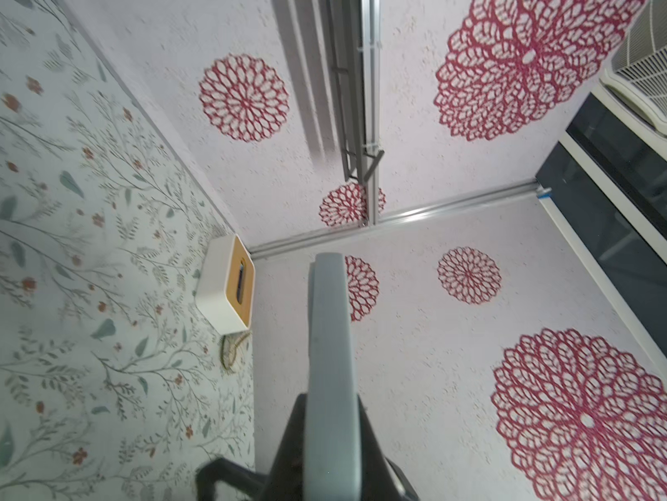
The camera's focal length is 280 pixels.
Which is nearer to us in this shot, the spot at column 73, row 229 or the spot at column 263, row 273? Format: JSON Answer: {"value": "spot at column 73, row 229"}
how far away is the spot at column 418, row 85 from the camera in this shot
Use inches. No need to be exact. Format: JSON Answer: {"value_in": 23}
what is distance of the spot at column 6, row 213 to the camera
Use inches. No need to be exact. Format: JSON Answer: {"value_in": 10}
